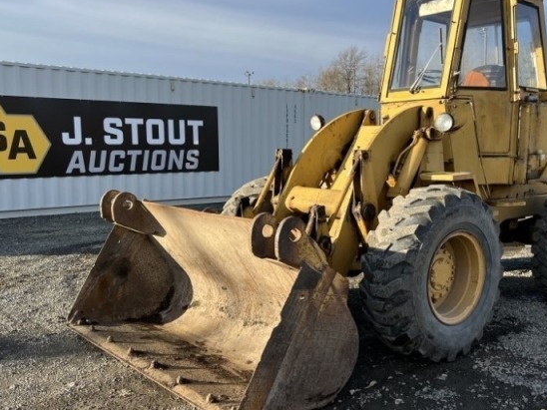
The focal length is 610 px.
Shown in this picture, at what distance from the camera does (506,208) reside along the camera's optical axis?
5837mm

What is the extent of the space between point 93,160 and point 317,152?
29.3ft

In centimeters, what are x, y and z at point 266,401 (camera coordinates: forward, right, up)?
(329, -4, -108)

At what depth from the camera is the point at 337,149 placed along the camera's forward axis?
560cm

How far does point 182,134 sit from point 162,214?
31.5 feet

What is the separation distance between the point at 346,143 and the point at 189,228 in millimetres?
1741

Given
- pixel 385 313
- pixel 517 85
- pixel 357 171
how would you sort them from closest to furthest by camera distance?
pixel 385 313 → pixel 357 171 → pixel 517 85

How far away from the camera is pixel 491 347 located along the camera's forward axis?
4.90m

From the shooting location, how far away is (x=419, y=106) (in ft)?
17.2

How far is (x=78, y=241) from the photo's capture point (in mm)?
10194

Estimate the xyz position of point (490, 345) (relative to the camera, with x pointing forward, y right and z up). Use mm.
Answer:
(4938, 1824, -1182)

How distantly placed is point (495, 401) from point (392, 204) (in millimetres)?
1572

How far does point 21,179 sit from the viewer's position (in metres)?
12.6

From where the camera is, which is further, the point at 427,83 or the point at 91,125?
the point at 91,125

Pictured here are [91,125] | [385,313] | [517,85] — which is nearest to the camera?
[385,313]

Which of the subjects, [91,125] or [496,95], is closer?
[496,95]

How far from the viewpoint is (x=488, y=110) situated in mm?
5496

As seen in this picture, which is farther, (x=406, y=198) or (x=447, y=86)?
(x=447, y=86)

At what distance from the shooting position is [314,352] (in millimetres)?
3517

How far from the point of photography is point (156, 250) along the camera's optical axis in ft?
17.7

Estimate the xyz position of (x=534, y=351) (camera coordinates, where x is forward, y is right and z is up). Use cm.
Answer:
(483, 216, -121)

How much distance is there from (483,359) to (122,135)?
34.9 feet

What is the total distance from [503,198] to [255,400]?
12.2 ft
